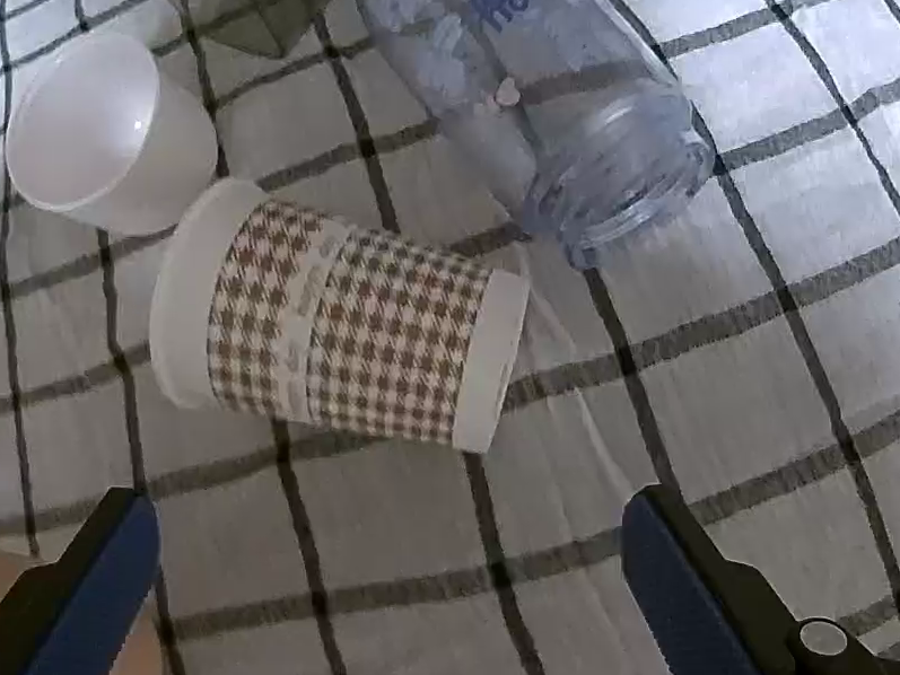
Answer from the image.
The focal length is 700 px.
**Question:** Seen through the front of a slide of this image, which side holds the white cup at (108, 132), right or left?
A) right
B) left
**Answer:** B

**Question:** Which side of the houndstooth paper cup at (346, 324), right or left in the image, would need padding to protect it from a sideways knock against the white cup at (108, 132)?
A) left
B) right
**Answer:** A

**Question:** If the photo is cropped starting at the lower edge, would the white cup at (108, 132) be removed before the houndstooth paper cup at (346, 324)?
A) yes
B) no
**Answer:** B

